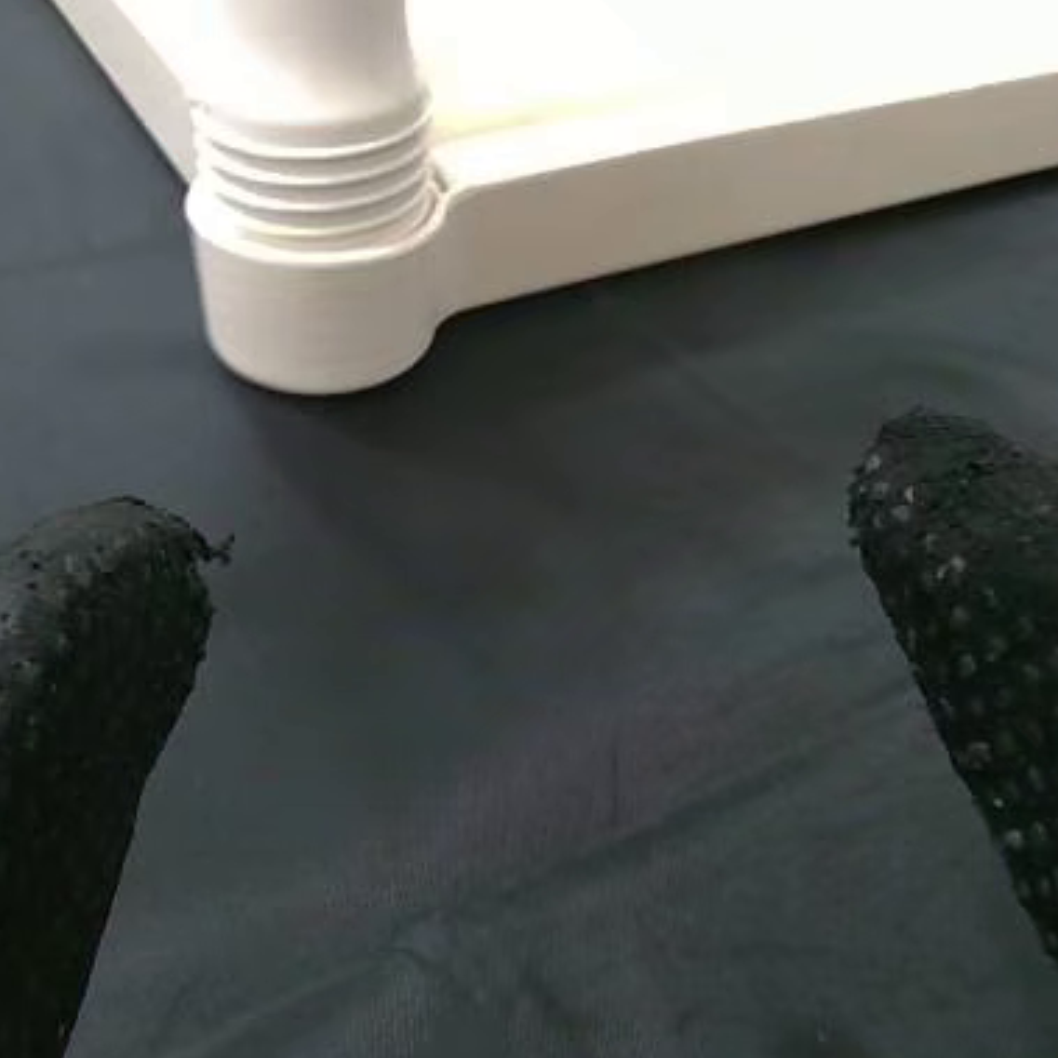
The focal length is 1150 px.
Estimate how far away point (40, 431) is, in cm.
20.8
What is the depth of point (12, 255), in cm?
25.4
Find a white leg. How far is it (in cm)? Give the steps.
Position in the image: (311, 207)
Edge pixels: (198, 84), (418, 72)
Size in pixels = √((418 − 198)² + (84 − 72)²) = 220 px
Real size ≈ 3.8 cm
Depth = focal length × real size / size in pixels = 1150 × 3.8 / 220 = 19.9 cm
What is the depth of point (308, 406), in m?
0.22
